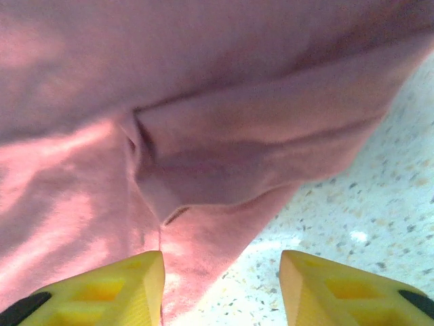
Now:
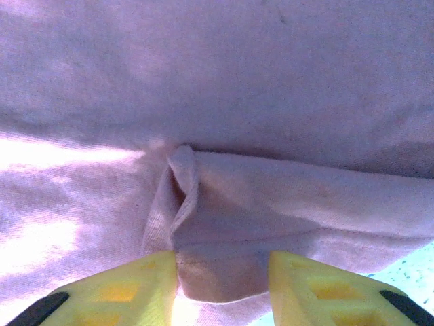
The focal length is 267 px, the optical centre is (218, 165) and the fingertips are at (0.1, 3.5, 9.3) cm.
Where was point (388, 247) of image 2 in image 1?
[331, 143]
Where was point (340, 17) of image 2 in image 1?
out of view
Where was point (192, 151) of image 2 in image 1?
[134, 114]
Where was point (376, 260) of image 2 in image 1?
[328, 160]
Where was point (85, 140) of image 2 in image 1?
[68, 130]
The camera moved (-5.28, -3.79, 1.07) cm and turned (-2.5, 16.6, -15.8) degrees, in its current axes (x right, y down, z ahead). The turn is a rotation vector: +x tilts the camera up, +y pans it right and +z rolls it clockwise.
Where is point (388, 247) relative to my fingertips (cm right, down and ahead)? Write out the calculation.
Same point in image 1: (331, 143)
Lens distortion: small
Without the rotation = (331, 143) rotated by (2.5, -16.6, 15.8) degrees = (252, 153)
Disparity in x = 252 - 388 = -136 px
Pixels from centre = 252 - 218 = 34 px
Depth = (focal length · move right - pixels from centre · move ahead) / disparity = (267 · (-5.28) - 34 · 1.07) / (-136) = (-1409.76 - 36.38) / (-136) = -1446.14 / (-136) = 10.6 cm
Right of the camera ≈ 6.9 cm
Down from the camera ≈ 3.3 cm
Offset = (right, down, depth) - fingertips = (6.9, 3.3, 10.6) - (0.1, 3.5, 9.3) = (6.8, -0.2, 1.3) cm
Between the fingers? no
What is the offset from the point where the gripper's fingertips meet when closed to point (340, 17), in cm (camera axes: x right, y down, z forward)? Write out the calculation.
Same point in image 1: out of view, so can't triangulate
Depth ≈ 9.7 cm
Right of the camera = (x - centre x) · depth / focal length = (340 - 218) · 9.7 / 267 = 4.4 cm
Down from the camera = (y - centre y) · depth / focal length = (17 - 165) · 9.7 / 267 = -5.4 cm
Offset = (right, down, depth) - fingertips = (4.4, -5.4, 9.7) - (0.1, 3.5, 9.3) = (4.3, -8.9, 0.4) cm
Between the fingers? no
